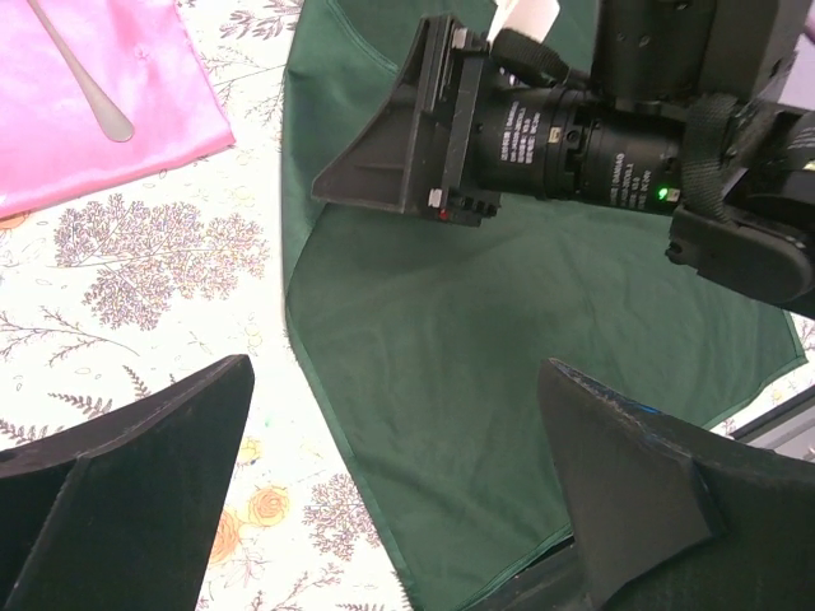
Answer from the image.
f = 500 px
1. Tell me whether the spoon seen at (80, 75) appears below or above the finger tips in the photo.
The spoon seen at (80, 75) appears above the finger tips in the photo.
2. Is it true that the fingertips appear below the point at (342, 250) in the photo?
Yes.
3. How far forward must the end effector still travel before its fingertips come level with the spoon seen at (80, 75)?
It's 24.0 cm.
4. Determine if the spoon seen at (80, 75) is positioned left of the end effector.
yes
